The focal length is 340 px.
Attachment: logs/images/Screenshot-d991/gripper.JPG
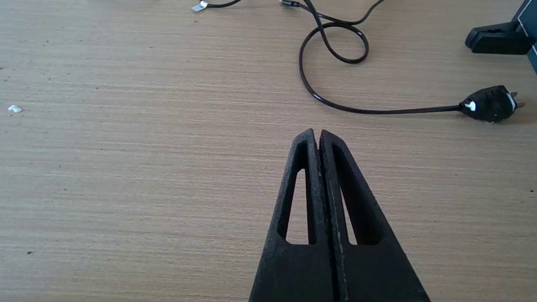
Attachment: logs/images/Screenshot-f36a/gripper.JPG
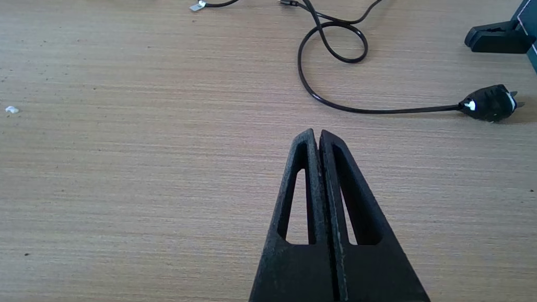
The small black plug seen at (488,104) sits 0.320 metres from the camera.
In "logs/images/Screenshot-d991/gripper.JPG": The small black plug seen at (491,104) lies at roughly 0.321 metres from the camera.
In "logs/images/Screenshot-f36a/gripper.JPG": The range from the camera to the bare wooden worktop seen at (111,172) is 0.302 metres.
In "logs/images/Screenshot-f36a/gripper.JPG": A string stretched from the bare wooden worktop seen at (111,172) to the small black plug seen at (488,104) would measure 0.364 metres.
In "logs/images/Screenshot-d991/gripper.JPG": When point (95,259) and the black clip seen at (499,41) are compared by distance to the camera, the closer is point (95,259).
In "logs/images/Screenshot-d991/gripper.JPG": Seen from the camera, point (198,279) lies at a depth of 0.255 metres.
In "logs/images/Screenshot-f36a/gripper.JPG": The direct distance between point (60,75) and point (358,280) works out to 0.391 metres.
